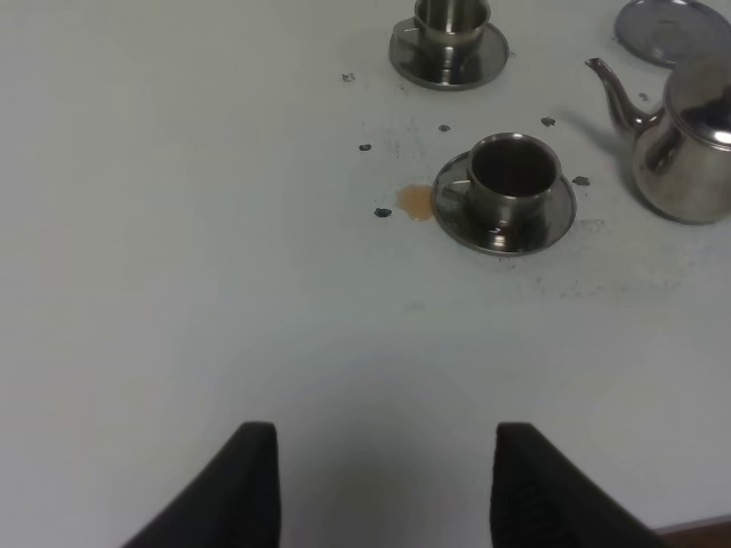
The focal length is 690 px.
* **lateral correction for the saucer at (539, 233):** right
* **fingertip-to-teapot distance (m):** 0.36
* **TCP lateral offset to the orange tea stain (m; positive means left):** -0.03
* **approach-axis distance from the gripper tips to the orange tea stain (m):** 0.34
